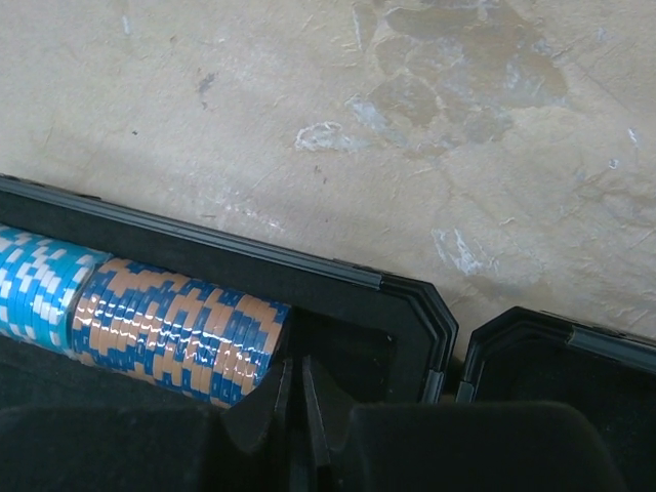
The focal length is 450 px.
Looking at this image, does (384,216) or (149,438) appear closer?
(149,438)

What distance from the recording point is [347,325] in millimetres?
160

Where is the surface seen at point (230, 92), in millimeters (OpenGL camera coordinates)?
(-46, 72, -208)

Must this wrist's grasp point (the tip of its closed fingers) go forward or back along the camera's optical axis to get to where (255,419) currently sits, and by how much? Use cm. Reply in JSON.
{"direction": "back", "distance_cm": 6.2}

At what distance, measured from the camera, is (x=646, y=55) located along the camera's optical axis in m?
0.188

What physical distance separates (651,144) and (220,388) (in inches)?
7.56

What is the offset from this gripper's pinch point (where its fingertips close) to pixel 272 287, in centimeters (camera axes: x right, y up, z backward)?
(-0.9, 2.4, -0.3)

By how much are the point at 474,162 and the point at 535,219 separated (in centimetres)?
3.5

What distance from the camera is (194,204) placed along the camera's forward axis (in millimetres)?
208

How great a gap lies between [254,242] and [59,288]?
6.6 cm

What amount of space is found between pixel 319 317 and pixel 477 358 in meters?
0.054

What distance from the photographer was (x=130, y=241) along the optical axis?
15.4 cm

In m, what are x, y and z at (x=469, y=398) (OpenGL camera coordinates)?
(0.043, -0.046, -0.136)

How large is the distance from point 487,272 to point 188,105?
157mm

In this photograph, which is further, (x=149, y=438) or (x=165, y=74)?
(x=165, y=74)

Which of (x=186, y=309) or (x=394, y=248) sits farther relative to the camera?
(x=394, y=248)

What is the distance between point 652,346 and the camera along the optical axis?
10.4 cm

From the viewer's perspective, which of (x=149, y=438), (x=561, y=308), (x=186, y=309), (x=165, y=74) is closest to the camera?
(x=149, y=438)

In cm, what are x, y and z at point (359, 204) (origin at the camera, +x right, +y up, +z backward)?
(1.4, 1.8, -19.9)

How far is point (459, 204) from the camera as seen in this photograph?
0.194 meters

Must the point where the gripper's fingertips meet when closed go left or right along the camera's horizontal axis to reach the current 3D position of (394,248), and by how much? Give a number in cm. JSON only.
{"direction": "right", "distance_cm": 3.9}

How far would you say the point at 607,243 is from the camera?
18.7cm

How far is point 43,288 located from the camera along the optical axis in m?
0.141

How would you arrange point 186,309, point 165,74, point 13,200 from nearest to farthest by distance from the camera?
point 186,309 < point 13,200 < point 165,74

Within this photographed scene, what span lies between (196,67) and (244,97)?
2.9 cm

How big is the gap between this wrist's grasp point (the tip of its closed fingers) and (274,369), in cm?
2.5

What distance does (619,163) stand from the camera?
0.188m
